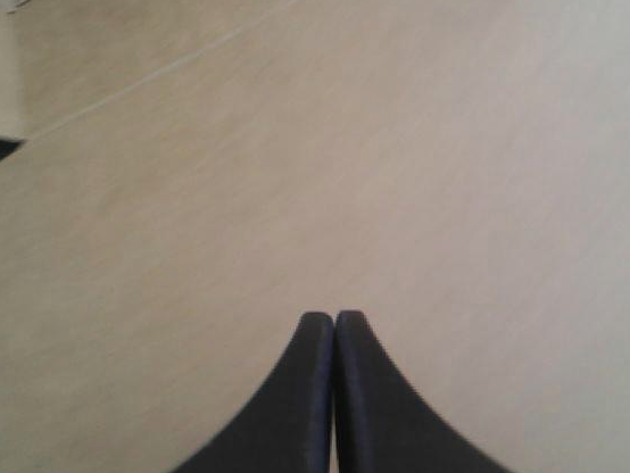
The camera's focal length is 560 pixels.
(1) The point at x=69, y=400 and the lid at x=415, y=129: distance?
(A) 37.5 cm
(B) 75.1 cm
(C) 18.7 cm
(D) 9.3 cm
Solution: (C) 18.7 cm
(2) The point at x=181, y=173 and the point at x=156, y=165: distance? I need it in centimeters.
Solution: 1.3 cm
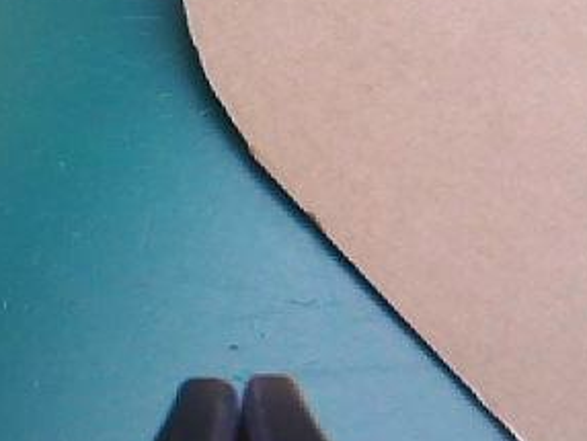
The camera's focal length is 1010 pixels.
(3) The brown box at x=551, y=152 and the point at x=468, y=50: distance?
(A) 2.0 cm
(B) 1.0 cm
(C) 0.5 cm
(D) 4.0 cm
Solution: (D) 4.0 cm
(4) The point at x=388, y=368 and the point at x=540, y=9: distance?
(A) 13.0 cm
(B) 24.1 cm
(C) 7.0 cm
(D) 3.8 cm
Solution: (A) 13.0 cm
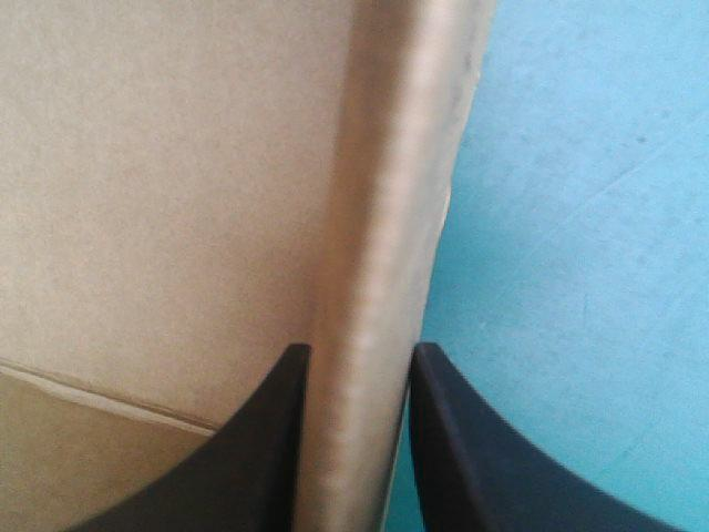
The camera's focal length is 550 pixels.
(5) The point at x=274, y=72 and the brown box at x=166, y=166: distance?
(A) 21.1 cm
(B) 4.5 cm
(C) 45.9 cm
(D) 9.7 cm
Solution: (B) 4.5 cm
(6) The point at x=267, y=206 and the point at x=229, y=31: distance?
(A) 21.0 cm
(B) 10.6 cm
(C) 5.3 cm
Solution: (C) 5.3 cm
